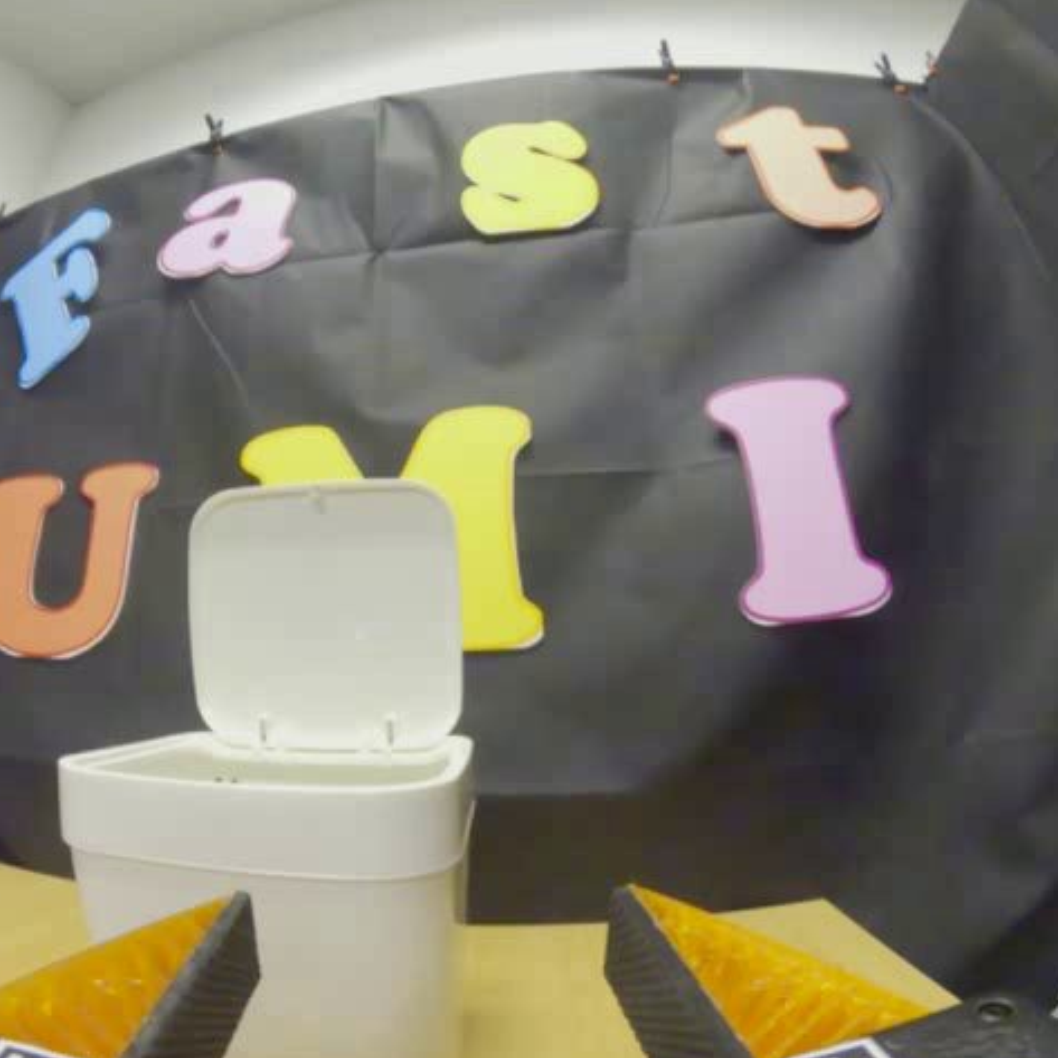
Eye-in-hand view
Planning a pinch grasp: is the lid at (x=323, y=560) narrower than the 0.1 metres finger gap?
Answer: no
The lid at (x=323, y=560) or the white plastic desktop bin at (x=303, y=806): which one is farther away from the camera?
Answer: the lid
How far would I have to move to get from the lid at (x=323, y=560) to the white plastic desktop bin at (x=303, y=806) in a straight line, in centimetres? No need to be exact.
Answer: about 23 centimetres
